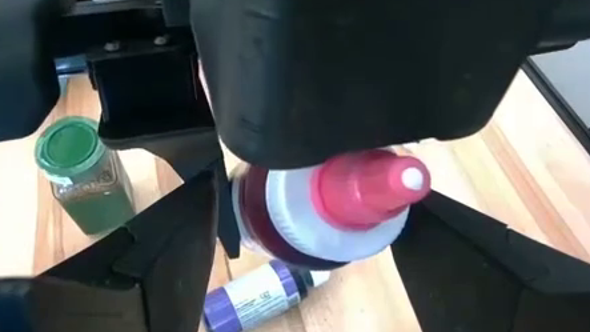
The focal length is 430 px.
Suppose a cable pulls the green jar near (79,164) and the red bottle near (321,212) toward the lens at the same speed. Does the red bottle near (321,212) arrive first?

yes

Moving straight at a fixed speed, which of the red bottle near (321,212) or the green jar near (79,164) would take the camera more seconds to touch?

the green jar

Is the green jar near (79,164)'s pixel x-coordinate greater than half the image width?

no

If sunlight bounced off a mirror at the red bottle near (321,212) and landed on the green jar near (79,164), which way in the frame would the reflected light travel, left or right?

left

